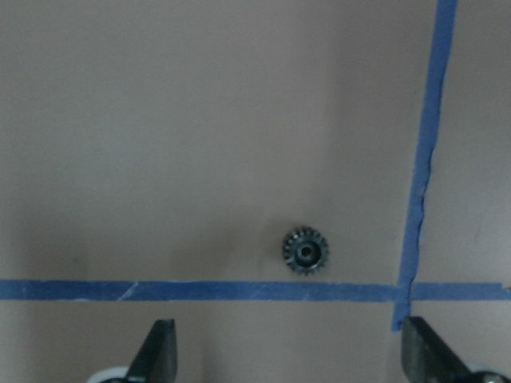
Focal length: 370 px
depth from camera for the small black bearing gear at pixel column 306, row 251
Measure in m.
0.181 metres
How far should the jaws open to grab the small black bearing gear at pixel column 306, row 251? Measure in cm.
2.2 centimetres
